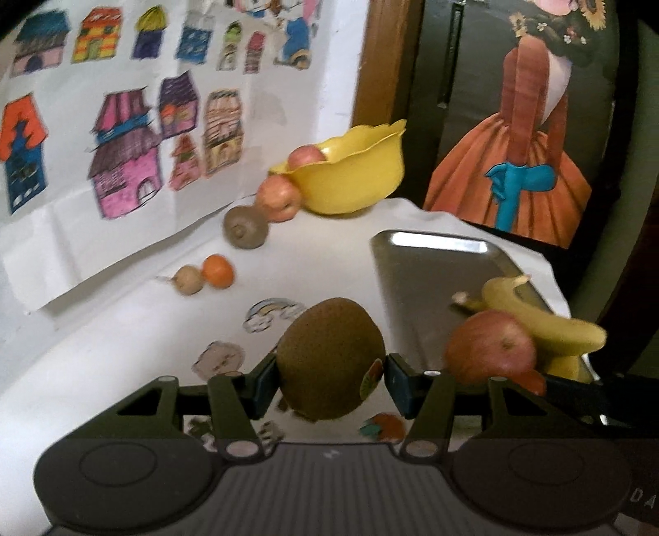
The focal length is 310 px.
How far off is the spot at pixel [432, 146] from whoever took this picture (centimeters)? 73.8 cm
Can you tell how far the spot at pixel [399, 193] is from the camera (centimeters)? 82.7 cm
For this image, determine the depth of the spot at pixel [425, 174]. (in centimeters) 78.7 cm
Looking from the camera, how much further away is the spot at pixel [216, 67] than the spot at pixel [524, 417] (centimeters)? 19.3 cm
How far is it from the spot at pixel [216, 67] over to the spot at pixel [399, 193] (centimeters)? 65.5 cm
